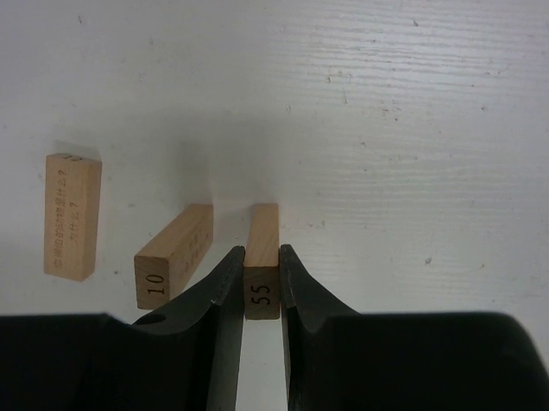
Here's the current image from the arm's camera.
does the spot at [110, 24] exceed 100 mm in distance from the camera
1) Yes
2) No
1

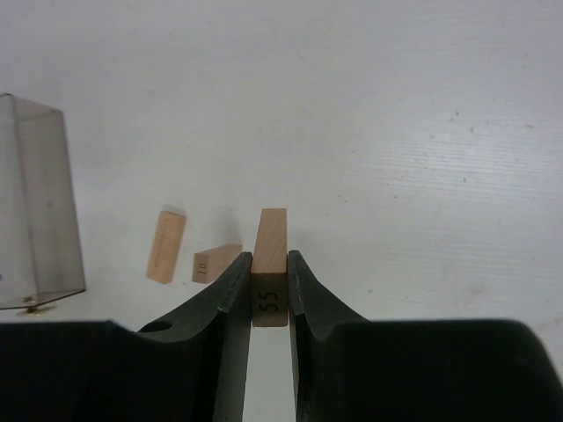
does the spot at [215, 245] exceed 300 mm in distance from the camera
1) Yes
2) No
1

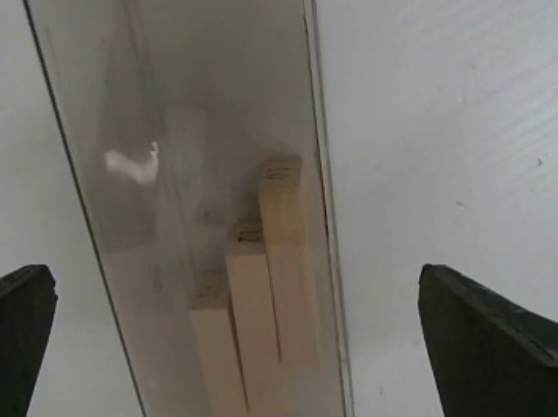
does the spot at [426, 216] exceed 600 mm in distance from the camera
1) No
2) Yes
1

